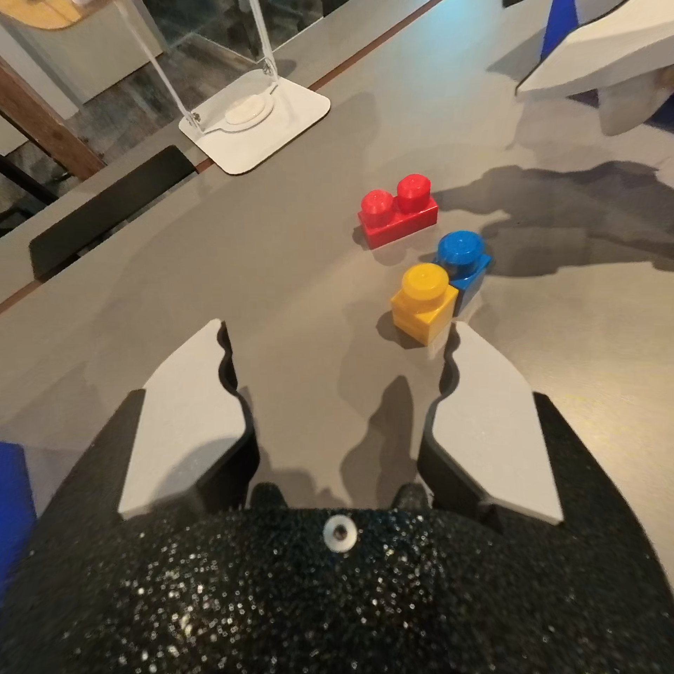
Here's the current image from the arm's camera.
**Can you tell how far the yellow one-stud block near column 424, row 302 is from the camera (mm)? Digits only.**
171

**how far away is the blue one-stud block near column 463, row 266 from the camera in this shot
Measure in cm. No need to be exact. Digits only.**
17

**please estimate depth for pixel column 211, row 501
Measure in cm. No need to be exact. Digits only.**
6

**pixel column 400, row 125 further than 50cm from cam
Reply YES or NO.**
NO

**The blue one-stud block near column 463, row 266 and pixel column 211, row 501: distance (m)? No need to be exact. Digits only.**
0.17

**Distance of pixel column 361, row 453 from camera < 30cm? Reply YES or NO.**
YES

